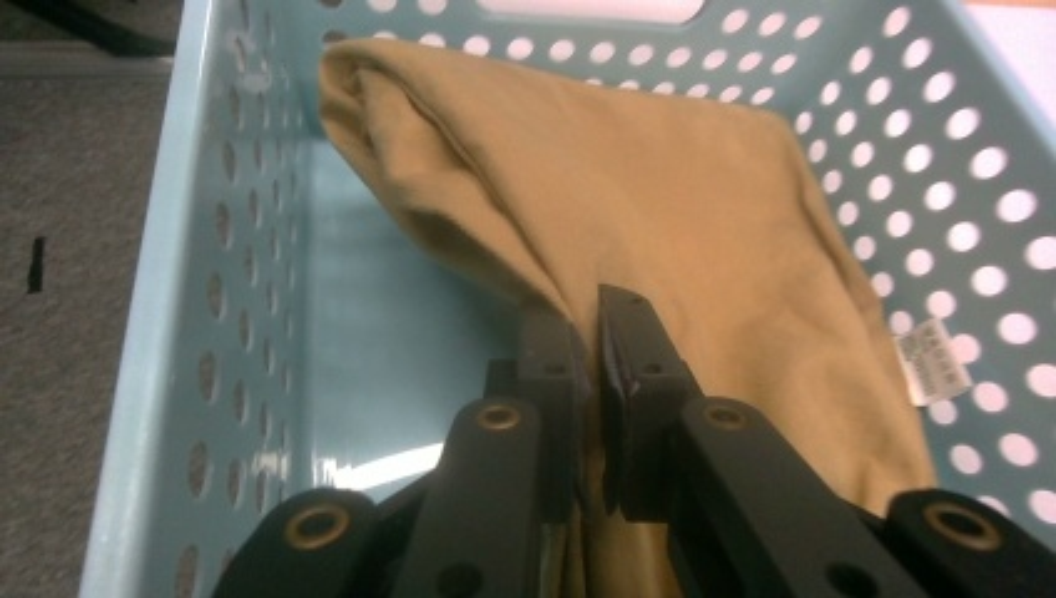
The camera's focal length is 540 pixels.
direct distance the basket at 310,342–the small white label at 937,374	19.8 centimeters.
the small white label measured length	2.4 centimeters.
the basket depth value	16.5 centimeters.
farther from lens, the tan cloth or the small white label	The small white label.
